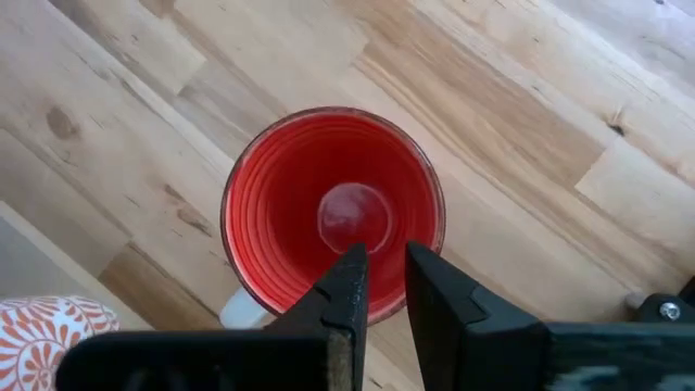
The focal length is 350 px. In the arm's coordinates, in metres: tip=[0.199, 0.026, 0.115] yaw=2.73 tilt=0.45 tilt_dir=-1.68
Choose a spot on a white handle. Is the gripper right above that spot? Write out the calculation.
White handle: at (244, 310)
Going straight down, the gripper lands at: (398, 236)
Gap right in the picture ≈ -0.065 m
Gap up in the picture ≈ -0.028 m
Picture right, in the arm's axes = (cos(yaw), sin(yaw)) = (cos(2.73), sin(2.73)) = (-0.916, 0.400)
Picture up, in the arm's axes = (-sin(yaw), cos(yaw)) = (-0.400, -0.916)
Move = gap right · picture right + gap up · picture up = -0.065 · (-0.916, 0.400) + (-0.028) · (-0.400, -0.916) = (0.071, 0.000) m
Target = tip + move = (0.199, 0.026) + (0.071, 0.000) = (0.270, 0.026) m
Distance to move = √(0.071² + 0.000²) = 0.071 m
Lined up (within 0.02 m)? 0.071 ≥ 0.02, so no
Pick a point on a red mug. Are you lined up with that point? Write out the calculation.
Red mug: at (330, 206)
Going straight down, the gripper lands at: (398, 236)
Gap right in the picture ≈ -0.038 m
Gap up in the picture ≈ 0.019 m
Picture right, in the arm's axes = (cos(yaw), sin(yaw)) = (cos(2.73), sin(2.73)) = (-0.916, 0.400)
Picture up, in the arm's axes = (-sin(yaw), cos(yaw)) = (-0.400, -0.916)
Move = gap right · picture right + gap up · picture up = -0.038 · (-0.916, 0.400) + 0.019 · (-0.400, -0.916) = (0.027, -0.033) m
Target = tip + move = (0.199, 0.026) + (0.027, -0.033) = (0.226, -0.007) m
Distance to move = √(0.027² + (-0.033)²) = 0.043 m
Lined up (within 0.02 m)? 0.043 ≥ 0.02, so no
